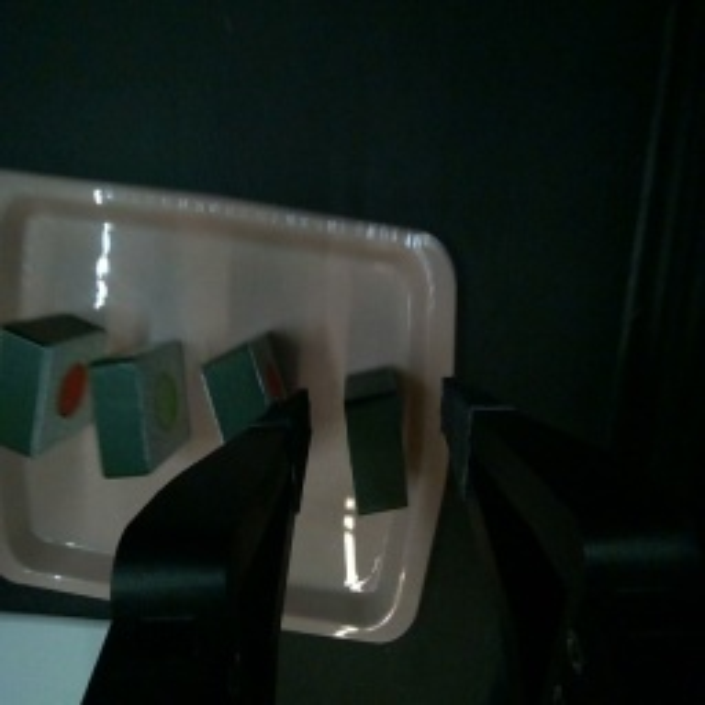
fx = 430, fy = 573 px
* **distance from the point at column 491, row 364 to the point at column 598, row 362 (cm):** 5.5
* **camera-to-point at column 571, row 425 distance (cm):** 22.6
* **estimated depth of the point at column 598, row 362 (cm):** 22.2
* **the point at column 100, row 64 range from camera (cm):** 22.3
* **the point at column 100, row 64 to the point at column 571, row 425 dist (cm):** 28.5
